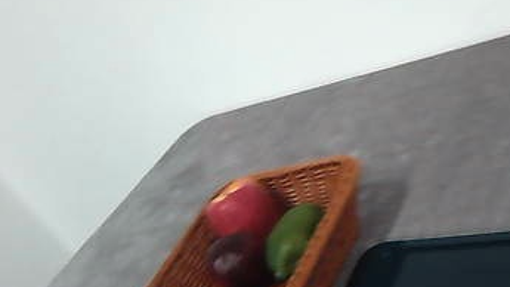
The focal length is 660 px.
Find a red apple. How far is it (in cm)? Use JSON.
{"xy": [246, 206], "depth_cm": 65.4}
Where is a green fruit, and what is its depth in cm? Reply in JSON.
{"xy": [287, 241], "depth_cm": 59.0}
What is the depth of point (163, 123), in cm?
116.9
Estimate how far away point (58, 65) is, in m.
1.153
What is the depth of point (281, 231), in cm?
60.2
